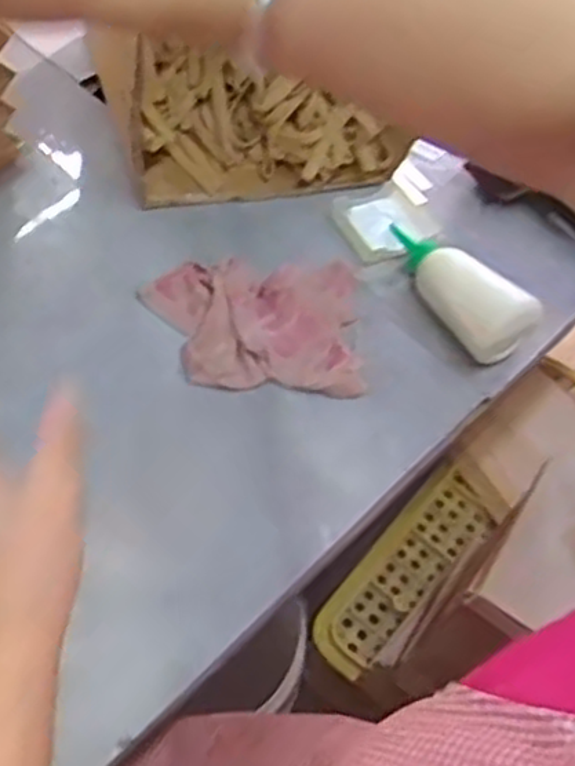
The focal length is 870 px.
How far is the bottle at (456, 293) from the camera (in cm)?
75.4
